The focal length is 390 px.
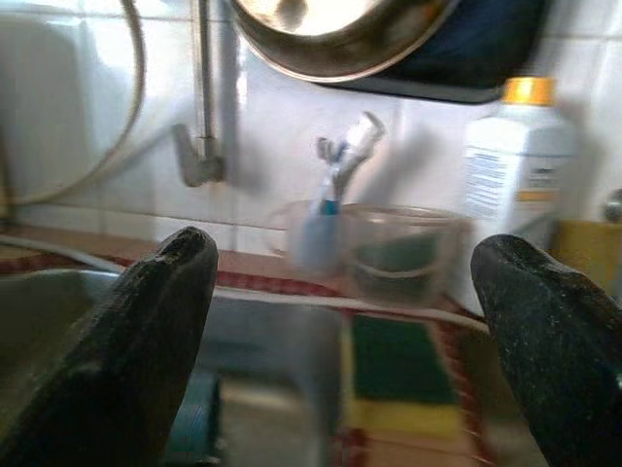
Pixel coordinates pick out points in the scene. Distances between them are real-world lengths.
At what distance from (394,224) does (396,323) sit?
0.298 ft

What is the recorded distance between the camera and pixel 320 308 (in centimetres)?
40.5

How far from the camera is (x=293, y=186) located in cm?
48.1

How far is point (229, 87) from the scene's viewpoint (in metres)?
0.457

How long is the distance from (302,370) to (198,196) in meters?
0.250

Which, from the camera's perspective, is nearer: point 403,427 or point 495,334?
point 495,334

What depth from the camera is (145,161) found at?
19.67 inches

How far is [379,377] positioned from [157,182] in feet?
1.250

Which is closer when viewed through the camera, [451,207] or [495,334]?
[495,334]

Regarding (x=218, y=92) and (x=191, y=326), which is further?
(x=218, y=92)

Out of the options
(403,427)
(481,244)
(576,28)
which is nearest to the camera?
(481,244)

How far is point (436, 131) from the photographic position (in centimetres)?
43.9

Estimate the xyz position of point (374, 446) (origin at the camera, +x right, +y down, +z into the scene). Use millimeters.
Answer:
(38, 131, 234)

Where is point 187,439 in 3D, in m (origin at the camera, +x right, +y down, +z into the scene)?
(-0.115, 0.195, 0.361)

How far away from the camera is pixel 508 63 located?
37.3cm

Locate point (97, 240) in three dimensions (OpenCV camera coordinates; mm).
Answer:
(-283, 17, 518)

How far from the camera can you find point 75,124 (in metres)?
0.498

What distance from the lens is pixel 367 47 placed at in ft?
1.190

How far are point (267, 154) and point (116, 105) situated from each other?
0.654 feet

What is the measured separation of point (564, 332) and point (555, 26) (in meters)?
0.449

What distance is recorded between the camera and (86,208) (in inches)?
20.91

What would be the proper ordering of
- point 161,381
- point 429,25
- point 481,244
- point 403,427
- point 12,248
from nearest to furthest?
point 161,381
point 481,244
point 403,427
point 429,25
point 12,248

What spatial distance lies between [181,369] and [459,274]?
0.367m
